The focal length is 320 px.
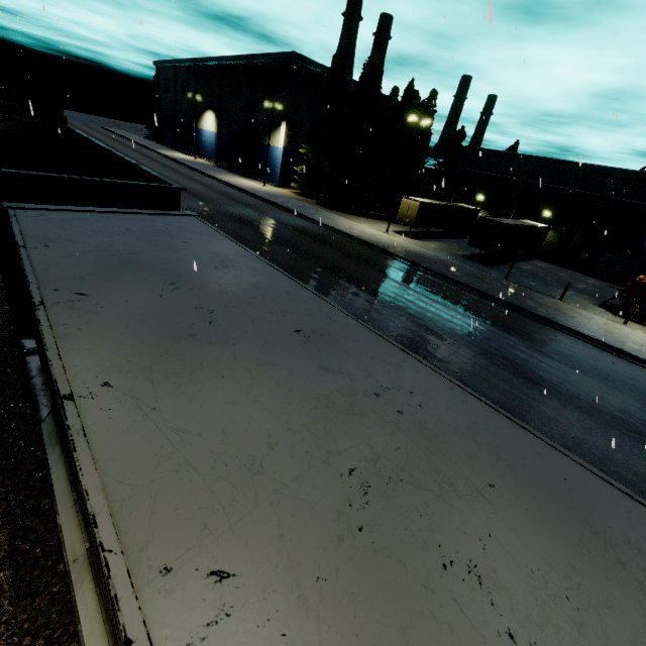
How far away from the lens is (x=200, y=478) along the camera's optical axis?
1.49 meters

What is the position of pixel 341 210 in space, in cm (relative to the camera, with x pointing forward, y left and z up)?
(4006, -232, 1396)

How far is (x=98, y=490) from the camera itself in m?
1.35

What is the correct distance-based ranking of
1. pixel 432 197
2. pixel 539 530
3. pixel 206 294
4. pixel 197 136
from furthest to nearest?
pixel 197 136, pixel 432 197, pixel 206 294, pixel 539 530

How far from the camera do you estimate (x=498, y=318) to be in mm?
17156

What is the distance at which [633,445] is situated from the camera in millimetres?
9672

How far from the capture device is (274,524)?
138 centimetres

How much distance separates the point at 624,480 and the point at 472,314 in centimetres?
975

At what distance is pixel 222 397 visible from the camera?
197 centimetres

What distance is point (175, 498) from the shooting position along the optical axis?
139 cm

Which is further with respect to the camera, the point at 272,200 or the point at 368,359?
the point at 272,200

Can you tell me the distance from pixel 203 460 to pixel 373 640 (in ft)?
3.22

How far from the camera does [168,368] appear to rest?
210 centimetres

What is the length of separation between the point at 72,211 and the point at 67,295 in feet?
9.09

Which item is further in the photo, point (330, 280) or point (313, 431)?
point (330, 280)

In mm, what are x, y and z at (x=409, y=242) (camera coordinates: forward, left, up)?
(30391, -8120, 7550)

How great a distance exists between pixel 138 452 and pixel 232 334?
3.93 ft

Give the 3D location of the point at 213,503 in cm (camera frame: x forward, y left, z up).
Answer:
(141, 48, -78)

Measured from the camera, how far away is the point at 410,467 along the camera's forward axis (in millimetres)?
1789

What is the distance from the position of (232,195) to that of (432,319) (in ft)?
91.1

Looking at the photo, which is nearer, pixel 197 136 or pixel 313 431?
pixel 313 431

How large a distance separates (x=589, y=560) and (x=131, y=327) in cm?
303

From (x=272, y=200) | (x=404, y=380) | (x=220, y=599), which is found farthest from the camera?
(x=272, y=200)
